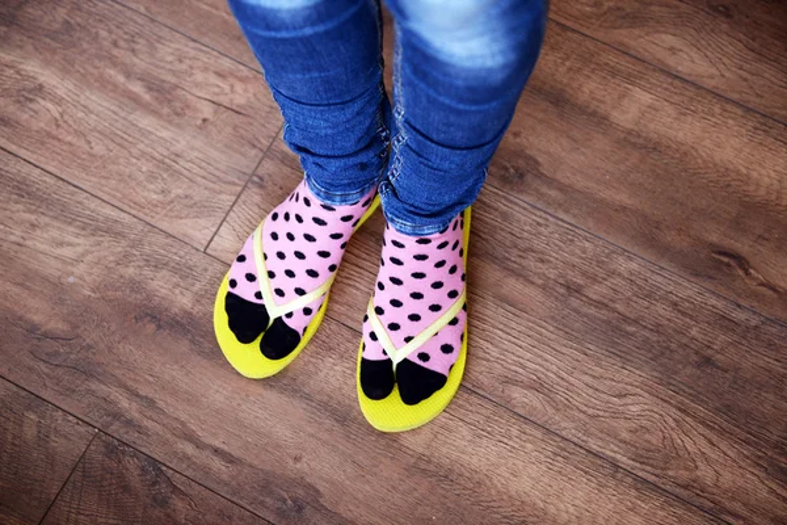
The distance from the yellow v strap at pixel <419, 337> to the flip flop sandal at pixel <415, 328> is 0.4 inches.
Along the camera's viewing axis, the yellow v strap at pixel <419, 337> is 34.9 inches out.
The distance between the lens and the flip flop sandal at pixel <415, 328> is 34.8 inches.
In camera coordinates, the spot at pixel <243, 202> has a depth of 37.8 inches.
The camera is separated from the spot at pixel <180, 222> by 37.5 inches.
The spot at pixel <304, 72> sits 25.8 inches from the camera.
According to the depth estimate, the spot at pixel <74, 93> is 38.9 inches from the camera.
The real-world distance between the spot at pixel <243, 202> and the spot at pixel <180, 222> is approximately 2.7 inches.
